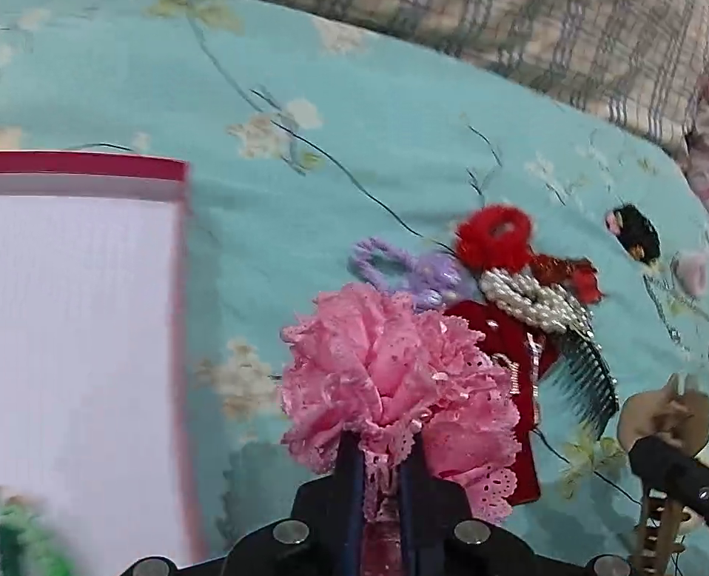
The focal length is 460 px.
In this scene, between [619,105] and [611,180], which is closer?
[611,180]

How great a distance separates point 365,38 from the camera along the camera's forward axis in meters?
0.39

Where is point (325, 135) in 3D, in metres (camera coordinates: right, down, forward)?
(-0.023, -0.115, 0.329)

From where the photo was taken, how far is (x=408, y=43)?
43.8cm

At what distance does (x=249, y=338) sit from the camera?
233 millimetres

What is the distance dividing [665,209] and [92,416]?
2.012 ft

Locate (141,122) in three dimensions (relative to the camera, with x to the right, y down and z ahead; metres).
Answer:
(-0.141, -0.111, 0.266)

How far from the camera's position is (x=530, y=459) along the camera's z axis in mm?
225

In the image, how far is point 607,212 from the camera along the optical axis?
15.93 inches

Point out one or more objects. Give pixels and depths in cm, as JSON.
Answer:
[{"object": "red velvet bow", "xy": [497, 329], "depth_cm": 26.3}, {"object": "black comb", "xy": [586, 374], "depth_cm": 27.6}, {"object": "tray", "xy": [31, 166], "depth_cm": 20.7}, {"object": "red scrunchie", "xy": [494, 233], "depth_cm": 30.3}]

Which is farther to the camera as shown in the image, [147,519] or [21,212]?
[21,212]

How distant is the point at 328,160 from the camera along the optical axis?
1.056ft

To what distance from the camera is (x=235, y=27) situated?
323mm

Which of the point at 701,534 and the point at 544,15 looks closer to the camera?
the point at 701,534

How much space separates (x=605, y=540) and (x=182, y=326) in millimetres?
262

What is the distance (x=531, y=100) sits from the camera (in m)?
0.47

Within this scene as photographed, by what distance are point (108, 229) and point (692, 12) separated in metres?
0.85

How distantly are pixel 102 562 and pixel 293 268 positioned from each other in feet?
0.63
